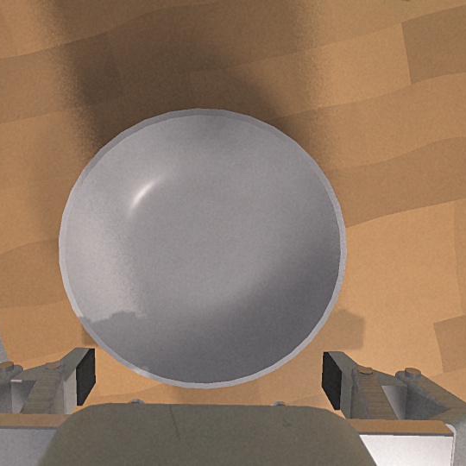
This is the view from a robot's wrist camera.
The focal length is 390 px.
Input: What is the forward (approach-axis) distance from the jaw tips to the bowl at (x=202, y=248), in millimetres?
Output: Approx. 77 millimetres
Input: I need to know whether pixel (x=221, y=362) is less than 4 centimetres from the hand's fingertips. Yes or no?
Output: No
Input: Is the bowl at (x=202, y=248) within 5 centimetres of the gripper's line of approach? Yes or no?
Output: Yes
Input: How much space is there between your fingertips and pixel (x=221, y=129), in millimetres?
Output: Approx. 109 millimetres
